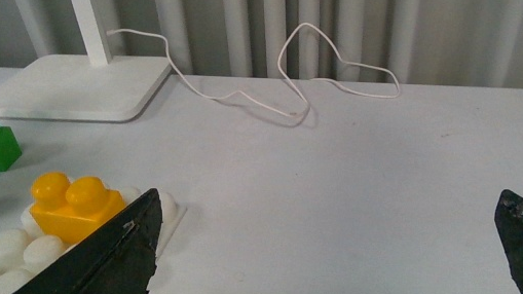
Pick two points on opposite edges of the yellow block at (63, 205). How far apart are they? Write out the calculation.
True size ≈ 5.9 cm
Opposite edges: (39, 224), (99, 179)
Size in the image = √((99 - 39)² + (224 - 179)²) = 75 px
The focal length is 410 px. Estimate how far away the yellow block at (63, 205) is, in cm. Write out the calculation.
Depth = focal length × true size / size in the image = 410 × 5.9 / 75 = 32.3 cm
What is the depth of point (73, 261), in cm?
7.3
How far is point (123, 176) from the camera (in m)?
0.412
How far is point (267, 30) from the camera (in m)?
0.583
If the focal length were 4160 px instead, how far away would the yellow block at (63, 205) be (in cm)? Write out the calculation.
Depth = focal length × true size / size in the image = 4160 × 5.9 / 75 = 327.3 cm
